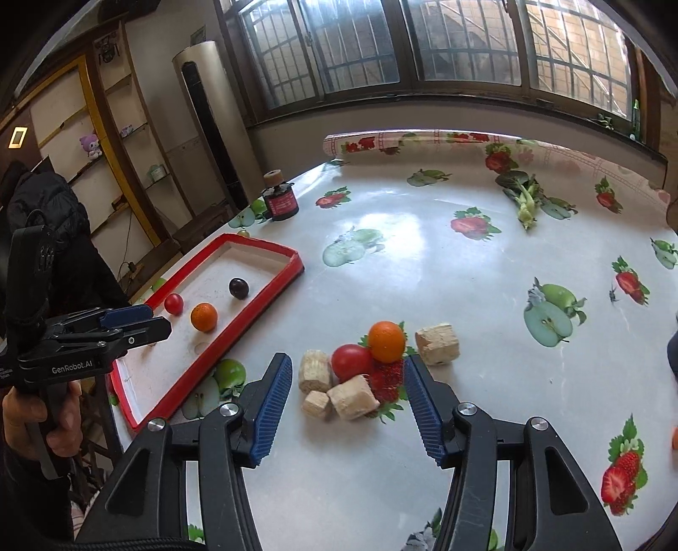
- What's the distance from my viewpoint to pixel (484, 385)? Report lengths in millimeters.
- around 185 millimeters
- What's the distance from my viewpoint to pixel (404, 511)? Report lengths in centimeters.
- around 13.2 centimeters
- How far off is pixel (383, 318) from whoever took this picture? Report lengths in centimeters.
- around 26.0 centimeters
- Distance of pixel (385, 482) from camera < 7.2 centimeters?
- no
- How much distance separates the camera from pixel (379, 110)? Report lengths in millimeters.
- around 1181 millimeters
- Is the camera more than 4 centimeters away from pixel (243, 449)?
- yes
